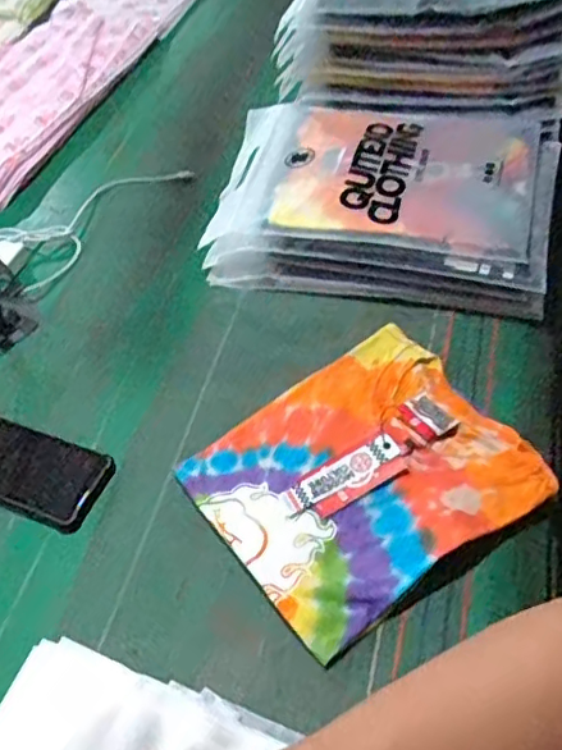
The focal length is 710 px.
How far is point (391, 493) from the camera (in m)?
0.610
